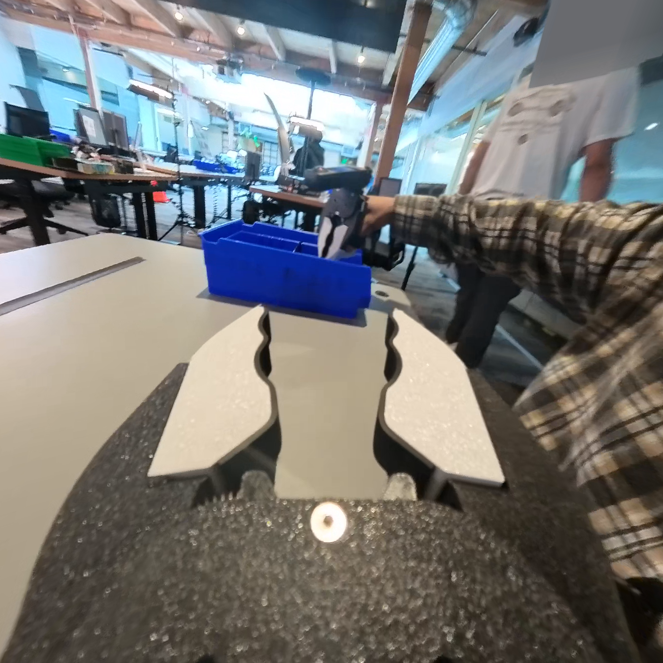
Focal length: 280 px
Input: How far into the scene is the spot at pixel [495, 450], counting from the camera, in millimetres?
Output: Roughly 67mm from the viewpoint.
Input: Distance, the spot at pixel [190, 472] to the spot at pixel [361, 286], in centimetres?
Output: Best guess: 43.1cm.
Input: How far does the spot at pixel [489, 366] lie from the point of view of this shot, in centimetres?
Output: Somewhere near 202.7cm.
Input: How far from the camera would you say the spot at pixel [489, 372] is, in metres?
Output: Somewhere near 1.950m.
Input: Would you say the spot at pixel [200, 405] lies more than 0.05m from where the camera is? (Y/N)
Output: Y
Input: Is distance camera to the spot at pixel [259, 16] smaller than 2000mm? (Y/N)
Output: N
